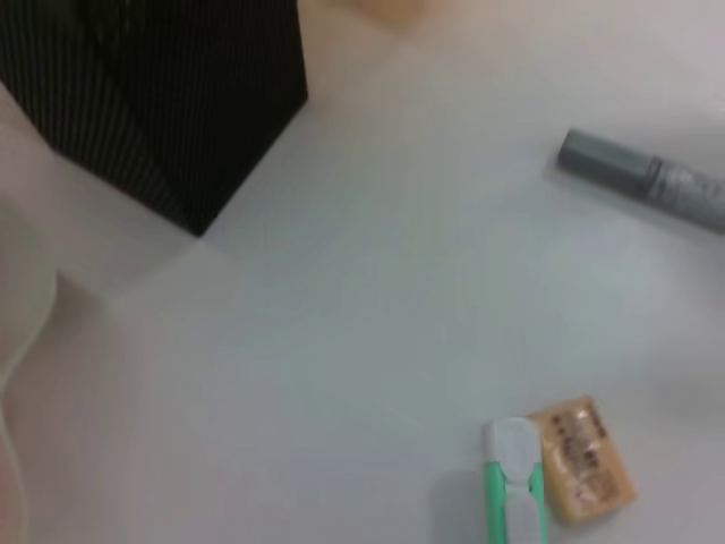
[request] How far into the scene is the point at (553,384), counting from the camera? Reply in plain English.
[reply] Close to 22.3 cm.
[request] Please report the distance between the lens and the point at (350,61). Reply in plain English.
[reply] 27.3 cm, roughly.
[request] How far off is the point at (215,102) from the point at (113,509)? Reply in plain English.
[reply] approx 12.7 cm
[request] From the camera, how far is the point at (647,37)? Reply in plain English.
[reply] Around 27.5 cm.
[request] camera to the point at (215,102) distance pls
Reply in plain English.
[reply] The camera is 20.9 cm from the point at (215,102).
